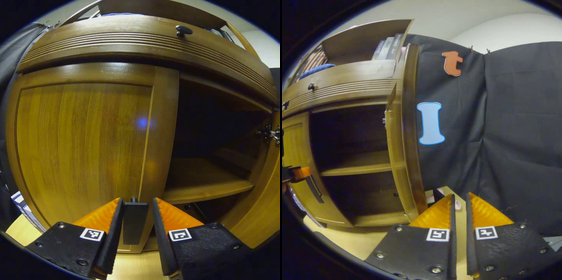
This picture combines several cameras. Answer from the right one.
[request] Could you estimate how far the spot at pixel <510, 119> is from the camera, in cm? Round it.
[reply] 65
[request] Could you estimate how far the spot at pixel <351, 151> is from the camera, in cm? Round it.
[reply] 56
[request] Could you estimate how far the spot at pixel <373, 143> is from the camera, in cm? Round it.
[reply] 59
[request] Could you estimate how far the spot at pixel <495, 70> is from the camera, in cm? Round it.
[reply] 71
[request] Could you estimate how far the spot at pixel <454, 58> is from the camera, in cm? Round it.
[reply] 79
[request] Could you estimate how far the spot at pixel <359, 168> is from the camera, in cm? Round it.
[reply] 34
